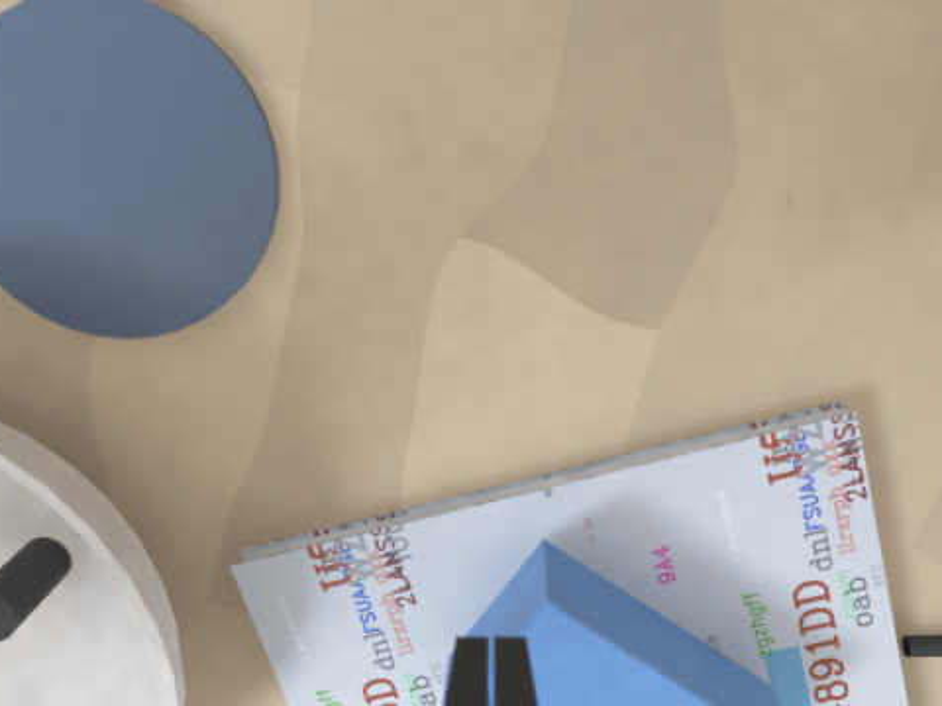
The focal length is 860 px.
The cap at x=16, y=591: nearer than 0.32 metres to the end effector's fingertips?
Yes
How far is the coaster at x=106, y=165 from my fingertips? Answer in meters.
Around 0.166 metres
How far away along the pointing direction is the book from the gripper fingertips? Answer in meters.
Around 0.099 metres
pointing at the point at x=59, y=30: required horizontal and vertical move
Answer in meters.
Left 0.107 metres and up 0.099 metres
